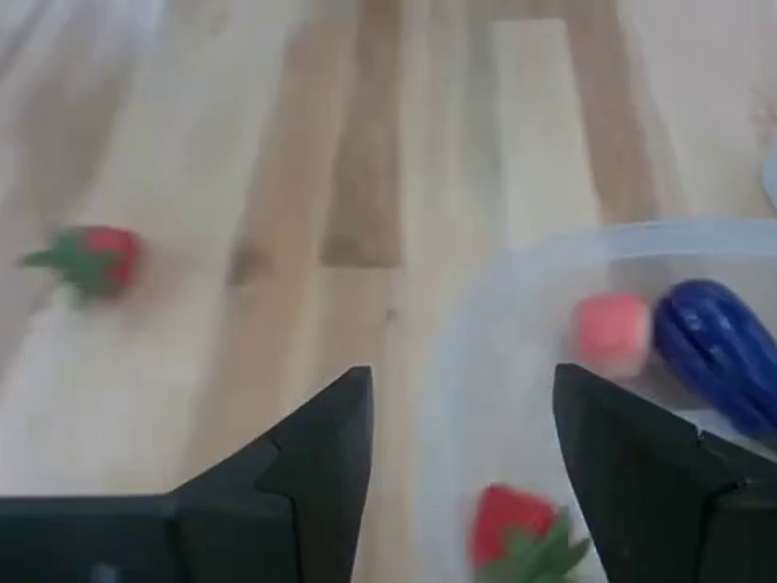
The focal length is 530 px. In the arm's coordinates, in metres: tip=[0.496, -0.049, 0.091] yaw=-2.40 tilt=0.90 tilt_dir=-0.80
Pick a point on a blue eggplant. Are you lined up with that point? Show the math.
Blue eggplant: pixel (740, 368)
Where the gripper would land if it went straight down: (451, 484)
Error right in the image ≈ 0.096 m
Error up in the image ≈ 0.029 m
Image right, in the arm's axes = (cos(yaw), sin(yaw)) = (cos(-2.40), sin(-2.40)) = (-0.737, -0.675)
Image up, in the arm's axes = (-sin(yaw), cos(yaw)) = (0.675, -0.737)
Move = error right * image right + error up * image up = 0.096 * (-0.737, -0.675) + 0.029 * (0.675, -0.737) = (-0.051, -0.086) m
New position = tip + move = (0.496, -0.049) + (-0.051, -0.086) = (0.445, -0.135) m
Length of the move = sqrt((-0.051)^2 + (-0.086)^2) = 0.100 m
Lined up (within 0.02 m)? 0.100 >= 0.02, so no
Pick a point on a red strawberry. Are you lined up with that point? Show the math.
Red strawberry: pixel (518, 527)
Where the gripper would land if it went straight down: (451, 484)
Error right in the image ≈ 0.018 m
Error up in the image ≈ -0.019 m
Image right, in the arm's axes = (cos(yaw), sin(yaw)) = (cos(-2.40), sin(-2.40)) = (-0.737, -0.675)
Image up, in the arm's axes = (-sin(yaw), cos(yaw)) = (0.675, -0.737)
Move = error right * image right + error up * image up = 0.018 * (-0.737, -0.675) + (-0.019) * (0.675, -0.737) = (-0.026, 0.002) m
New position = tip + move = (0.496, -0.049) + (-0.026, 0.002) = (0.470, -0.047) m
Length of the move = sqrt((-0.026)^2 + 0.002^2) = 0.026 m
Lined up (within 0.02 m)? 0.026 >= 0.02, so no
